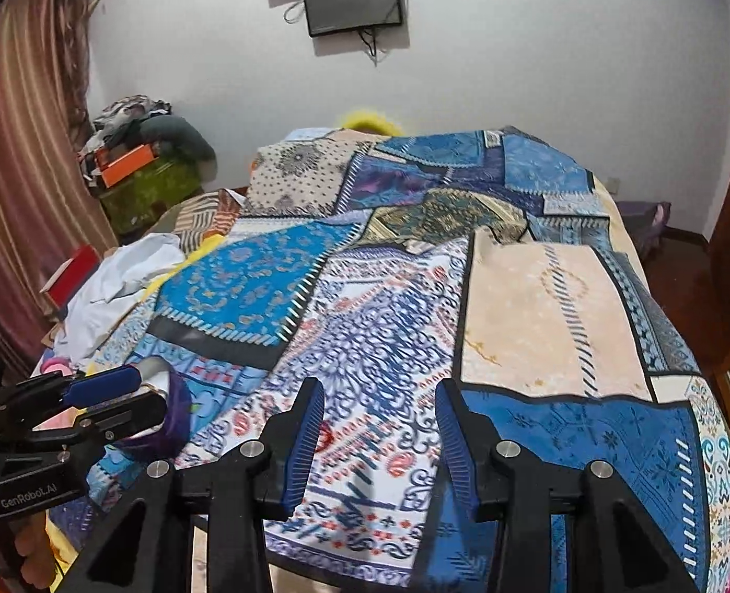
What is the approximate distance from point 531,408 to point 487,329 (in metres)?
0.078

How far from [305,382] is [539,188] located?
0.623 meters

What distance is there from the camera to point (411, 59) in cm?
108.9

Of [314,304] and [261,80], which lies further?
[261,80]

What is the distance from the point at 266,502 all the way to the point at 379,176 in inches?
25.63

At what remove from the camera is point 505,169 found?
603mm

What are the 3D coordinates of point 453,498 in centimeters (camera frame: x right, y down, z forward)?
(4.4, 10.1, 13.5)

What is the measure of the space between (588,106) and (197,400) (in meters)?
1.670

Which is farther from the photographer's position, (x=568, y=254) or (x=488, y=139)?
(x=488, y=139)

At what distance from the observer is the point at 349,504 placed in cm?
14.1

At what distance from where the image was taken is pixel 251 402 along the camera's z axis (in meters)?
0.204

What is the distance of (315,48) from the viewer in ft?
3.628

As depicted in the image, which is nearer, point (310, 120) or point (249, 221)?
point (249, 221)

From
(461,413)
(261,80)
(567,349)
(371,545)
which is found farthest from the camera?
(261,80)

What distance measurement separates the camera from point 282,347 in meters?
0.294

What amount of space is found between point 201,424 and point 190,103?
5.863 ft

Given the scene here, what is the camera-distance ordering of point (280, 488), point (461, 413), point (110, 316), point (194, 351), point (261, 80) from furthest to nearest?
point (261, 80)
point (110, 316)
point (194, 351)
point (461, 413)
point (280, 488)

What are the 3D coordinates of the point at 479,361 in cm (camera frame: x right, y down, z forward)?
(7.9, 4.5, 21.1)

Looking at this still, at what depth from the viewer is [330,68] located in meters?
1.168

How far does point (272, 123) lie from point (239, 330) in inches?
56.50

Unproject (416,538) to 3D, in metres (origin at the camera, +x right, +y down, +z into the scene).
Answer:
(0.023, 0.111, 0.117)

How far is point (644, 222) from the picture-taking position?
1.018 meters

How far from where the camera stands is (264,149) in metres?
0.661
